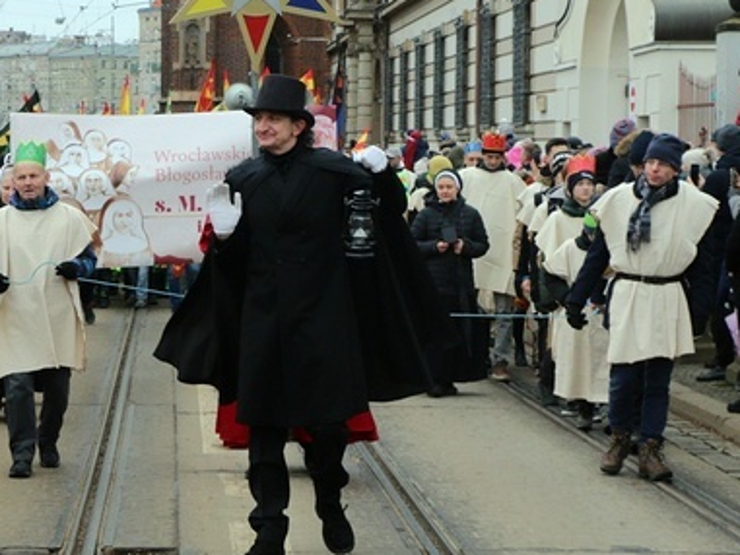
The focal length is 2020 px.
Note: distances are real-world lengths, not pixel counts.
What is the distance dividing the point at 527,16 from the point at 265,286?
2313 centimetres

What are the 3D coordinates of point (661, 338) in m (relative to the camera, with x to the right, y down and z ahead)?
(1.57, 0.33, 10.98)

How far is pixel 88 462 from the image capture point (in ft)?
37.1

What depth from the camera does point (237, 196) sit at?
8385 millimetres

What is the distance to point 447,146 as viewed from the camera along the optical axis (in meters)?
21.7

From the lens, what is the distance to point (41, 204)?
448 inches

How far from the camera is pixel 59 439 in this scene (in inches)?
483

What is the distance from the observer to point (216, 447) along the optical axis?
1194cm

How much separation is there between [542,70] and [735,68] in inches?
424

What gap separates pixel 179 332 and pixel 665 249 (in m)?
3.48

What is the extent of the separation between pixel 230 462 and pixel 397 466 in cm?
94

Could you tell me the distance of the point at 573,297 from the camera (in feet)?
37.5

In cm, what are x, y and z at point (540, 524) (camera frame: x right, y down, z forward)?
(80, 117, 959)

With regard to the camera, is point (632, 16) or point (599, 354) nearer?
point (599, 354)

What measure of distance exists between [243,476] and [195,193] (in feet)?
20.7

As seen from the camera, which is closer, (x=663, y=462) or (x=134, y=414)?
(x=663, y=462)

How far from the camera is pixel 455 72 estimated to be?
38522mm

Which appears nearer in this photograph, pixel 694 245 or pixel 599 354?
pixel 694 245

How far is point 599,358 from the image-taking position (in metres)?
13.2

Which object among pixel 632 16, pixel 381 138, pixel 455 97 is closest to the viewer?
pixel 632 16

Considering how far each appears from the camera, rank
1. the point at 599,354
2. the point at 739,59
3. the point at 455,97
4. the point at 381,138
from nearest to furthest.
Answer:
the point at 599,354, the point at 739,59, the point at 455,97, the point at 381,138

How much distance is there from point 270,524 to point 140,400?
6026mm

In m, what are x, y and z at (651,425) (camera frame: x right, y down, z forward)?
(1.53, 0.81, 11.07)
